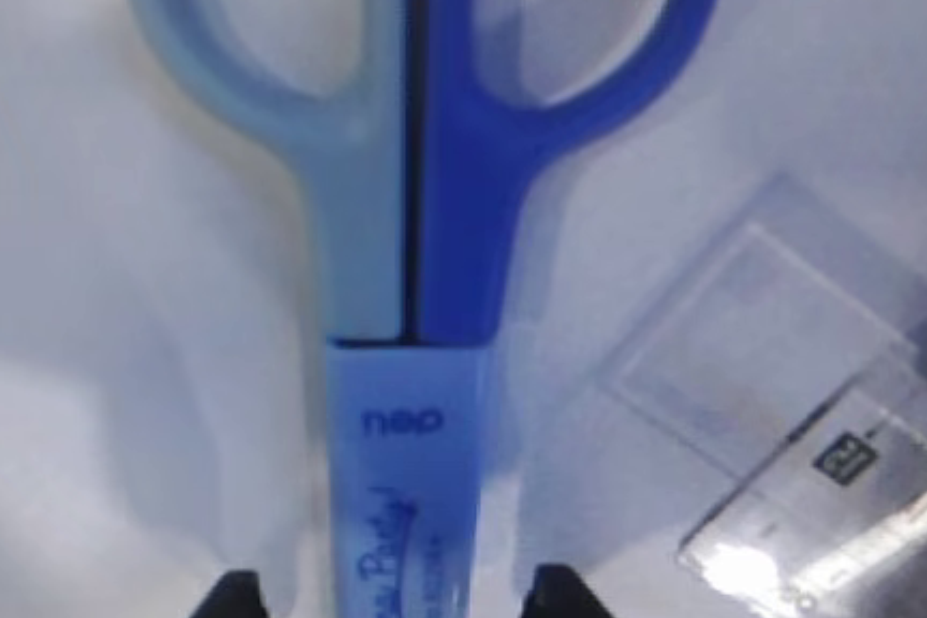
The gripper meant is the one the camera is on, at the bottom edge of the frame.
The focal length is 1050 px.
Prompt: how much to nudge the hand left or right for the ruler at pixel (878, 526)
(in centimeters) A rough figure will do. Use a full sentence.
Response: The left-right offset of the ruler at pixel (878, 526) with respect to the end effector is 5cm right.

Prompt: how far to the scissors at pixel (406, 378) from the fingertips
(in centimeters) A rough figure will do. Use a full sentence.
Response: The distance separating the scissors at pixel (406, 378) from the fingertips is 3cm.

Prompt: camera image wise should i go up or down to be aiming at the ruler at pixel (878, 526)
Use a full sentence.
Response: For the jaws to point directly at the ruler at pixel (878, 526), the camera frame direction is up.

